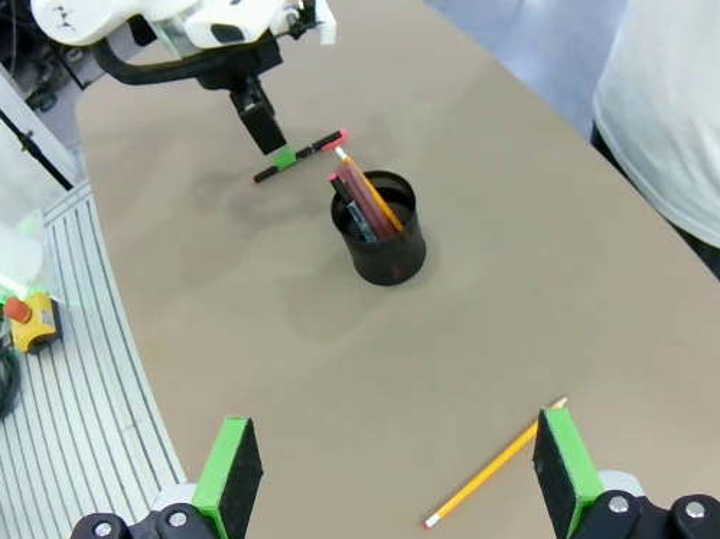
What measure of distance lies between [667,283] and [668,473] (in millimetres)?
203

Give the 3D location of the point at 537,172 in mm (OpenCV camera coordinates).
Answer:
(209, -116, 589)

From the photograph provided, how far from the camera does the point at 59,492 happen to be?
0.67 m

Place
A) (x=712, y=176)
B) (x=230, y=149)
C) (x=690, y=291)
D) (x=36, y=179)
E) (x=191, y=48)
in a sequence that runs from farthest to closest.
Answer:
1. (x=36, y=179)
2. (x=230, y=149)
3. (x=712, y=176)
4. (x=690, y=291)
5. (x=191, y=48)

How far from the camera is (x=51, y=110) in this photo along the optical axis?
2505mm

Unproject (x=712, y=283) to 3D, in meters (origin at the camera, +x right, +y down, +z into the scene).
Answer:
(0.385, 0.014, 0.483)

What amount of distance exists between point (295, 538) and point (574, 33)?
2.20m

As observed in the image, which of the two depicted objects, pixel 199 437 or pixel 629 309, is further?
pixel 199 437

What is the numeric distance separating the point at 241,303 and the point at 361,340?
151mm

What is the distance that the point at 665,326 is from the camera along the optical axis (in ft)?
1.56

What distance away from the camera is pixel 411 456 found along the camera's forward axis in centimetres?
48.0

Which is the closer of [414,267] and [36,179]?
[414,267]

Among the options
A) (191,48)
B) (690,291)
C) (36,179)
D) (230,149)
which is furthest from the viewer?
(36,179)

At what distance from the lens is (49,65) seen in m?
2.59

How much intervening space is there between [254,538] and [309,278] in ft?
0.95

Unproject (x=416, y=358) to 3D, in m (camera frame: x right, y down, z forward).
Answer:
(0.057, 0.090, 0.523)

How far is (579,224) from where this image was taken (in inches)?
21.62

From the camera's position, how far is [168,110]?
778mm

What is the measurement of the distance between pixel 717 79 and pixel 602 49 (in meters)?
1.72

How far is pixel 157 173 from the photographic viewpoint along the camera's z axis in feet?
2.35

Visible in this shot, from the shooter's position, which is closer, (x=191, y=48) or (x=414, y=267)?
(x=191, y=48)

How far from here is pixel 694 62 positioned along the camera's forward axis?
18.86 inches

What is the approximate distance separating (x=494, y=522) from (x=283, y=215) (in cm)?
42.1
